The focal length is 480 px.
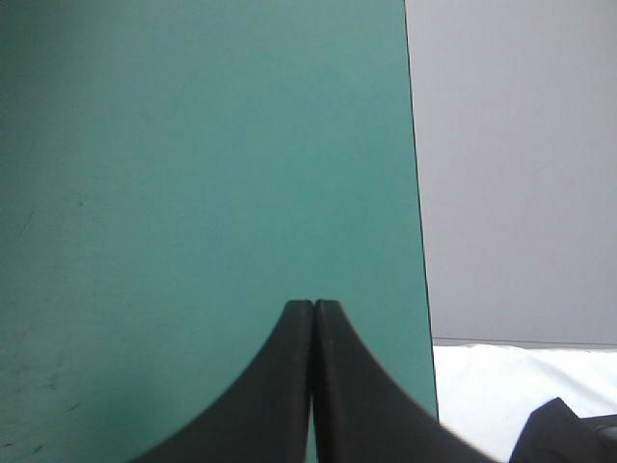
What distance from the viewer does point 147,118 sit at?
449 mm

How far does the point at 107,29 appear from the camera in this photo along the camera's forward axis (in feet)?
1.530

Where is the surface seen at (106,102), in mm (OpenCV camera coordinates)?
(-184, -98, 439)

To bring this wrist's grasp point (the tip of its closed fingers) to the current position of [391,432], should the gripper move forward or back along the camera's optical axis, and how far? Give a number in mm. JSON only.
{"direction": "back", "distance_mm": 56}

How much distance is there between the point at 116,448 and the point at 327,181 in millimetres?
296

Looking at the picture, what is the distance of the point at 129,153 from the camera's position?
1.411ft

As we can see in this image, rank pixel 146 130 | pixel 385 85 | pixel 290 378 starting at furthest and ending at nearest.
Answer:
1. pixel 385 85
2. pixel 146 130
3. pixel 290 378

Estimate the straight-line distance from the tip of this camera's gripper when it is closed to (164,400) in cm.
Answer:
29.5

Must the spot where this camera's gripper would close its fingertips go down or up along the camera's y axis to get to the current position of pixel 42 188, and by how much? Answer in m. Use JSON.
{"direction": "up", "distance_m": 0.049}

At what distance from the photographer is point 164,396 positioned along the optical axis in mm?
371

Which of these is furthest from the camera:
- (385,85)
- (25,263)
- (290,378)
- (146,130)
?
(385,85)

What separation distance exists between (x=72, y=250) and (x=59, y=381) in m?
0.099

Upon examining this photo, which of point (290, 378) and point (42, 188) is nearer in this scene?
point (290, 378)

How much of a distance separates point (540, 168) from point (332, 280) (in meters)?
0.731

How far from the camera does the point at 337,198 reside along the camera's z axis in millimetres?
493

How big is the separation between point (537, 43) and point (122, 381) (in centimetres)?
113.6

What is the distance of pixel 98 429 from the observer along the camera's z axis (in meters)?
0.348

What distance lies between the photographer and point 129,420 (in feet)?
1.170

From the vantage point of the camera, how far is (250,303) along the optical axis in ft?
1.379

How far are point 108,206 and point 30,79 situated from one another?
13.5cm

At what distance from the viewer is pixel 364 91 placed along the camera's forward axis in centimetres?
55.9

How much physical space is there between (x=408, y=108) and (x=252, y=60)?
19.5 centimetres

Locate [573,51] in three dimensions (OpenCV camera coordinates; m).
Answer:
(0.624, -0.370, 1.129)

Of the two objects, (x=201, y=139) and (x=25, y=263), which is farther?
(x=201, y=139)

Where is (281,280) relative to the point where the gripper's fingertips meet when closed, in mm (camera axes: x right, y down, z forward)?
(-26, 33, 316)

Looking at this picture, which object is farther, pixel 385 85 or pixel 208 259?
pixel 385 85

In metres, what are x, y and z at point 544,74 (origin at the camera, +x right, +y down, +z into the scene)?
(0.538, -0.306, 1.094)
